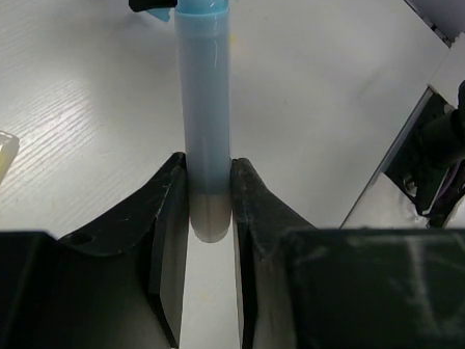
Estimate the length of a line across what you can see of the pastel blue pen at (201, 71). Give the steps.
True size ~ 1.4 cm
Endpoints: (180, 72), (229, 71)
Apparent size = sqrt((229 - 180)**2 + (72 - 71)**2) = 49 px
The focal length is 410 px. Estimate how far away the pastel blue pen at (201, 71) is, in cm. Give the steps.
Depth = focal length * true size / apparent size = 410 * 1.4 / 49 = 11.7 cm
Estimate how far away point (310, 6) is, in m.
0.59
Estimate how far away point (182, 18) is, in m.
0.11
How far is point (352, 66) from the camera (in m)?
0.57
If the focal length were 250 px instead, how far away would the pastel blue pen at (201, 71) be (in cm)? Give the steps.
Depth = focal length * true size / apparent size = 250 * 1.4 / 49 = 7.1 cm
